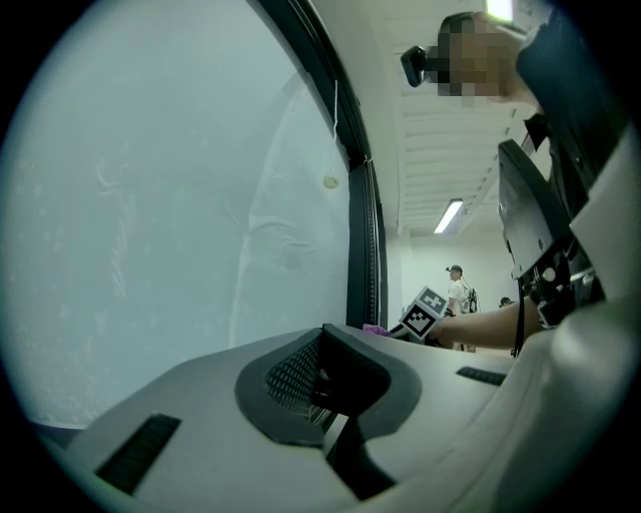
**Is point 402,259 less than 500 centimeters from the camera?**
Yep

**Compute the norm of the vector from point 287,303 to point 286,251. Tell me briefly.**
Best guess: 7.1 centimeters.

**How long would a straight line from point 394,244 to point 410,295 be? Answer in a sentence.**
It's about 119.7 centimeters.

